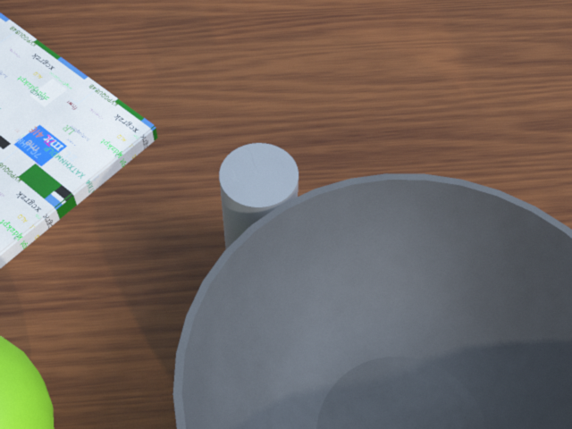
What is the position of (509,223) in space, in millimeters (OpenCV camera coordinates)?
(89, 4, 355)

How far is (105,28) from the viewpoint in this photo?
48.7 centimetres

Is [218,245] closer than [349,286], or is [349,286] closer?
[349,286]

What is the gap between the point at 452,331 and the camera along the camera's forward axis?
37.8 cm

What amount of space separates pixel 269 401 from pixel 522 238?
4.73 inches

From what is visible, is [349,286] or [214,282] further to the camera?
[349,286]

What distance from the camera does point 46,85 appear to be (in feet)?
1.483

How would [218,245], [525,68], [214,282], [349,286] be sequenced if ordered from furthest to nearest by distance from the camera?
1. [525,68]
2. [218,245]
3. [349,286]
4. [214,282]

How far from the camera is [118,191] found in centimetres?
42.8

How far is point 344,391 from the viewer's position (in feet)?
1.209

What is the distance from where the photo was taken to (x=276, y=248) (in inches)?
13.92

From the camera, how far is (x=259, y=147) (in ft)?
1.180

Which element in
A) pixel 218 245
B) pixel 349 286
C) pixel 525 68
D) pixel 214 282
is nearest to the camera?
pixel 214 282

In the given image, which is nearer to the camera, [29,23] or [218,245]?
[218,245]

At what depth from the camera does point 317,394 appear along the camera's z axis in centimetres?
36.7

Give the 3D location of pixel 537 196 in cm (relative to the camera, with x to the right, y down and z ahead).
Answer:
(12.1, -0.9, 42.9)

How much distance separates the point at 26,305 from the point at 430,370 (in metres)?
0.178

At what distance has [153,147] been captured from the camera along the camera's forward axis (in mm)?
443

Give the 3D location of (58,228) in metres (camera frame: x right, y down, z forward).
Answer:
(-0.106, 0.006, 0.416)

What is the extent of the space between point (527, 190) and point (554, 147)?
3.1 cm

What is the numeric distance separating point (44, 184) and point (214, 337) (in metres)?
0.133

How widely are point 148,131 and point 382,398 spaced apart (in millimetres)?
173

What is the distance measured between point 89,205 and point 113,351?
78 mm
